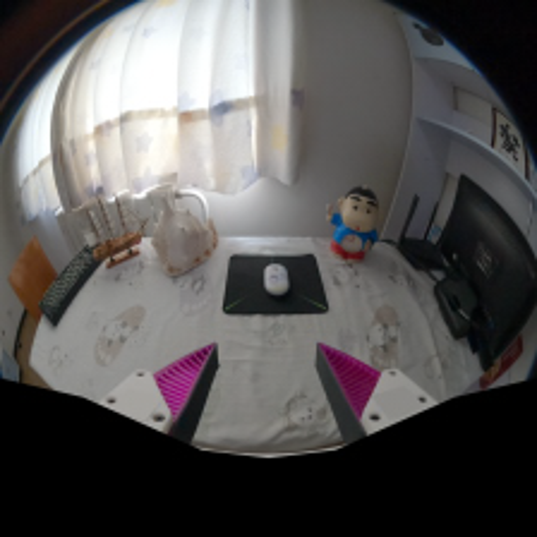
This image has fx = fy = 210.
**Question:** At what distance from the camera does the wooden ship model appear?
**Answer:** About 50.8 cm.

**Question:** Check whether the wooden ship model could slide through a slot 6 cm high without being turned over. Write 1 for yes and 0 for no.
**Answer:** 0

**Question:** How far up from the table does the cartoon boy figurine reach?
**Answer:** About 21.3 cm.

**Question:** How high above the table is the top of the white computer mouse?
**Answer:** About 2.9 cm.

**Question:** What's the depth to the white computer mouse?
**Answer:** About 50.5 cm.

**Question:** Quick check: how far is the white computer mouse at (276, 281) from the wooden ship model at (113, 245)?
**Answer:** About 50.3 cm.

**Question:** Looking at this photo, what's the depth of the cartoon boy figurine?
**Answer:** About 51.5 cm.

